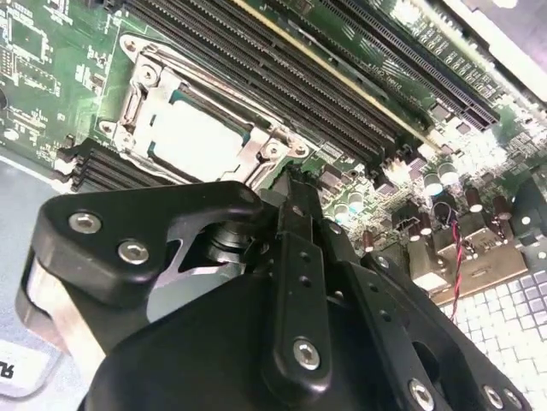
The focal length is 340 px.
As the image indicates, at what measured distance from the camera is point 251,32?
0.14 m

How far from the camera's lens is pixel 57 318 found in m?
0.07

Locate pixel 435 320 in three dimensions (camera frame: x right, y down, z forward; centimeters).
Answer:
(4.6, 3.3, 9.5)

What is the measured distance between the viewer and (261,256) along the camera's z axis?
0.347ft

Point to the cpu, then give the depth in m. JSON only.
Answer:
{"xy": [192, 132], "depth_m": 0.172}

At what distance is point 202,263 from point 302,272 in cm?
3.6

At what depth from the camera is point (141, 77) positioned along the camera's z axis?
156 millimetres

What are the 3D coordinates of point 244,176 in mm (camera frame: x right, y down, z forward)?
(-15, -15, 191)

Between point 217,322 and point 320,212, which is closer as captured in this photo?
point 217,322

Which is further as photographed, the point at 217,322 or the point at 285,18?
the point at 285,18

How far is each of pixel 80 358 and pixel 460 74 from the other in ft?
0.52

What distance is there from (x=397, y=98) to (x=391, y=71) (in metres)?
0.01

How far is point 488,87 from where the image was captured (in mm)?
138

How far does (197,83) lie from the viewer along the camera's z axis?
0.16m

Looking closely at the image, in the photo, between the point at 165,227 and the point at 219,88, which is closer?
the point at 165,227

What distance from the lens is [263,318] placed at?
0.07m

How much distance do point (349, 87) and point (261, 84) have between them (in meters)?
0.04

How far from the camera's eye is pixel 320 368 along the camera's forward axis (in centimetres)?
6.1
